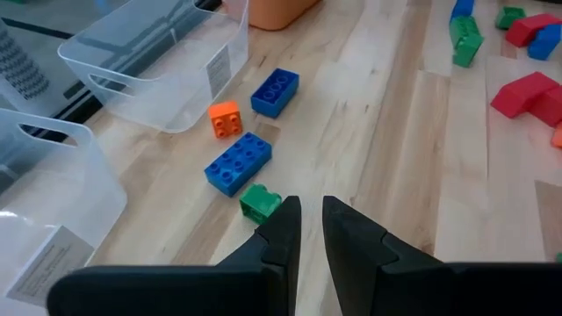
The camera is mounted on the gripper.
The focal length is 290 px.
Q: Is the green block at column 260, row 202 on the gripper's right or left side?
A) left
B) right
A: A
Q: If the gripper moves 0.09 m in the direction it points, is it still short of the green block at column 260, row 202, or not?
A) Yes
B) No
A: A
